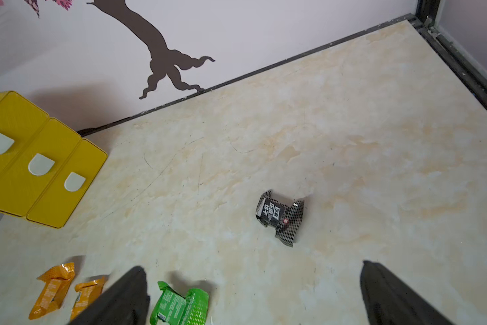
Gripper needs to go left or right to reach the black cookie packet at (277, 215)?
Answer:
Right
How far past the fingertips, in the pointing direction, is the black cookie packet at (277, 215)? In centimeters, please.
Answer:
About 19.5cm
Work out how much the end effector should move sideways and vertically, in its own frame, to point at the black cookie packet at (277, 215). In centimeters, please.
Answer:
Right 3.1cm and down 14.3cm
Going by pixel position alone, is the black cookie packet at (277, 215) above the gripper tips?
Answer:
Yes
